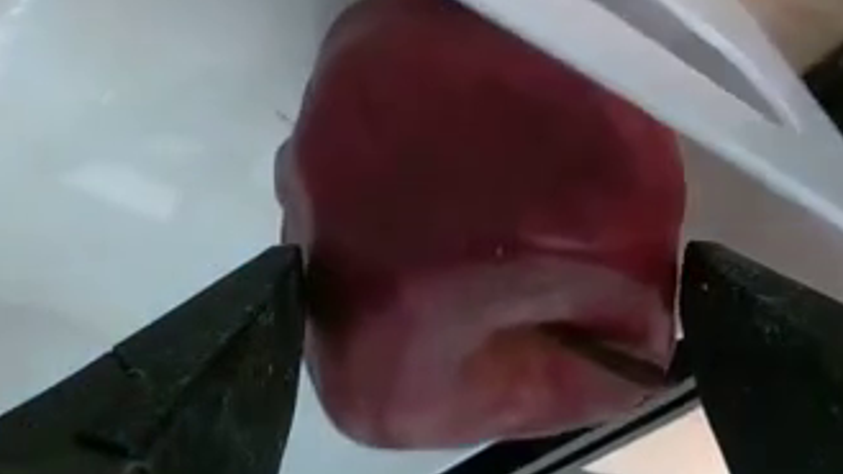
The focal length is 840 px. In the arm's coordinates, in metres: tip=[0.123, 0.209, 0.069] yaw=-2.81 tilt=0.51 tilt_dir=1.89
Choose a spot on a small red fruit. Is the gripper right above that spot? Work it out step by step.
Small red fruit: at (490, 213)
Spot straight below the gripper: (519, 292)
Error right in the image ≈ -0.004 m
Error up in the image ≈ 0.013 m
Image right, in the arm's axes = (cos(yaw), sin(yaw)) = (cos(-2.81), sin(-2.81)) = (-0.946, -0.326)
Image up, in the arm's axes = (-sin(yaw), cos(yaw)) = (0.326, -0.946)
Move = error right · image right + error up · image up = -0.004 · (-0.946, -0.326) + 0.013 · (0.326, -0.946) = (0.008, -0.011) m
Target = tip + move = (0.123, 0.209) + (0.008, -0.011) = (0.131, 0.198) m
Length of the move = √(0.008² + (-0.011)²) = 0.014 m
Lined up (within 0.02 m)? 0.014 < 0.02, so yes
